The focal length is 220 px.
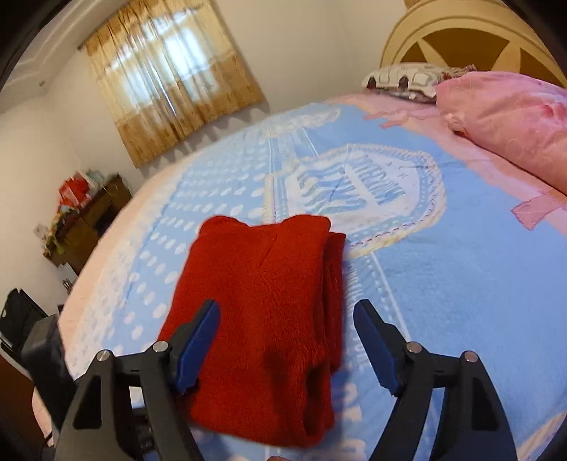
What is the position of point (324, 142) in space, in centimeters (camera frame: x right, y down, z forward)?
(10.2, -26.5, 51.8)

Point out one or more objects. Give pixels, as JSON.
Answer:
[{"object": "cluttered wooden cabinet", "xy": [88, 212]}]

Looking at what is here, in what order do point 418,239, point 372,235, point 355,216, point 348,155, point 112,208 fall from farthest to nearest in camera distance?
point 112,208 → point 348,155 → point 355,216 → point 372,235 → point 418,239

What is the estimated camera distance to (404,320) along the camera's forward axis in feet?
0.509

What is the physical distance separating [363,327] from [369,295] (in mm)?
107

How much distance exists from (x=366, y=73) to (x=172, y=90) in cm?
177.1

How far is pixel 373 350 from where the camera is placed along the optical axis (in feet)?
0.264

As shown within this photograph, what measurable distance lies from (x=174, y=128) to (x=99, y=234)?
4.289 feet

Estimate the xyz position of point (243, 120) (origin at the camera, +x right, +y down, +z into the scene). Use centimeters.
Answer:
(-40.0, -119.1, 182.6)

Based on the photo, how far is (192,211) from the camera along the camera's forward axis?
510 mm

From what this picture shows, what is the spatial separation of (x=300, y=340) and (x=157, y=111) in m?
2.317

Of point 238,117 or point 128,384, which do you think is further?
point 238,117

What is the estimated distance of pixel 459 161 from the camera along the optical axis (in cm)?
28.2

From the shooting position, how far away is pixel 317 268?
19.5 centimetres

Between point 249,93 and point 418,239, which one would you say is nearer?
point 418,239

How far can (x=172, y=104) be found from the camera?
1.537 m

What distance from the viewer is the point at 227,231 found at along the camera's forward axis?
0.287m

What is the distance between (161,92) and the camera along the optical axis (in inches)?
56.37
